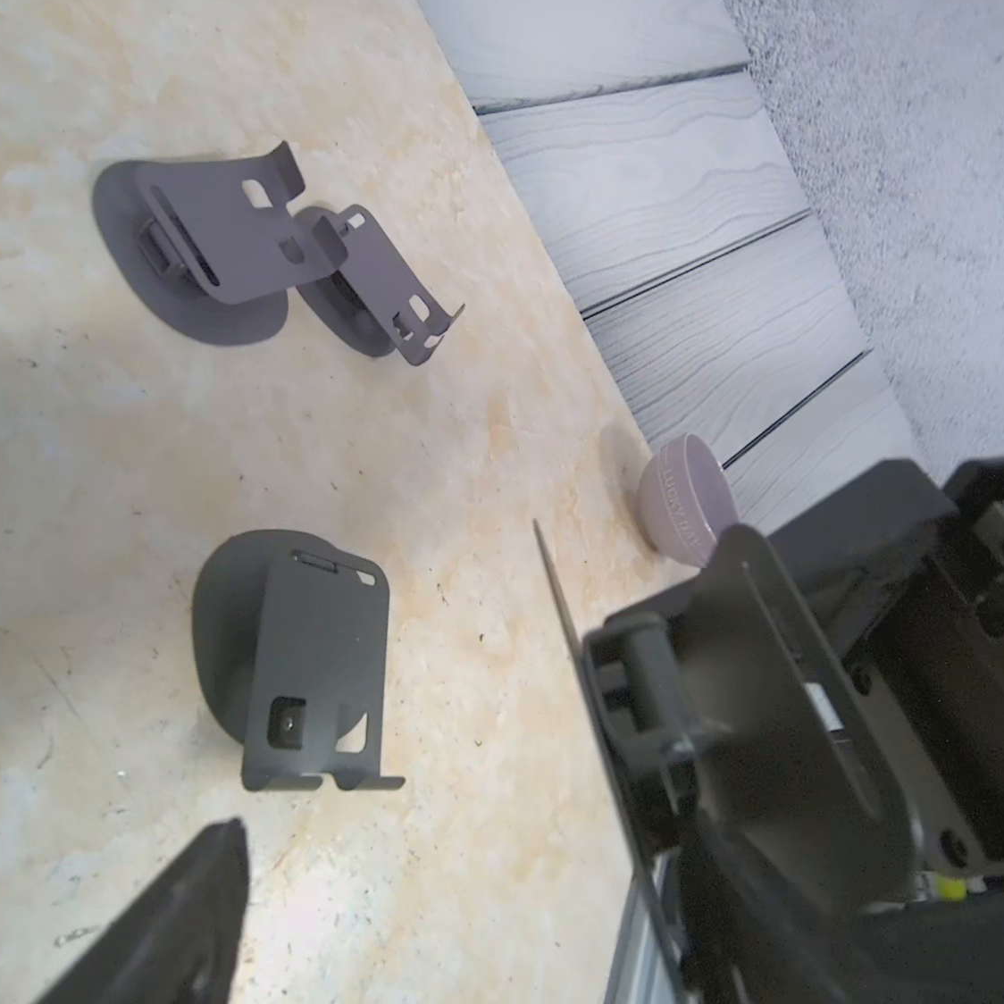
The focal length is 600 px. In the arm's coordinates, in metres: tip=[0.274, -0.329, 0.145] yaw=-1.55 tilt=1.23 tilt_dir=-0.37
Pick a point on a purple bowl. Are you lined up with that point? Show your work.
Purple bowl: at (686, 511)
Going straight down, the gripper lands at: (117, 879)
Gap right in the image ~ 0.347 m
Gap up in the image ~ 0.251 m
Image right, in the arm's axes = (cos(yaw), sin(yaw)) = (cos(-1.55), sin(-1.55)) = (0.021, -1.000)
Image up, in the arm's axes = (-sin(yaw), cos(yaw)) = (1.000, 0.021)
Move = gap right * image right + gap up * image up = 0.347 * (0.021, -1.000) + 0.251 * (1.000, 0.021) = (0.258, -0.342) m
New position = tip + move = (0.274, -0.329) + (0.258, -0.342) = (0.532, -0.671) m
Length of the move = sqrt(0.258**2 + (-0.342)**2) = 0.428 m
Lined up (within 0.02 m)? 0.428 >= 0.02, so no
